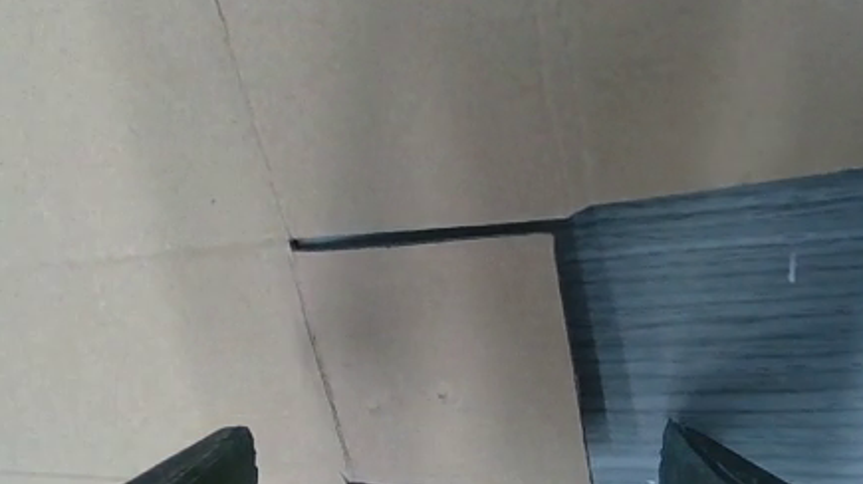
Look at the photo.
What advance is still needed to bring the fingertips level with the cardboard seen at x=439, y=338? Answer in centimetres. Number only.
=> 2
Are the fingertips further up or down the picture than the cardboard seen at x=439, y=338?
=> down
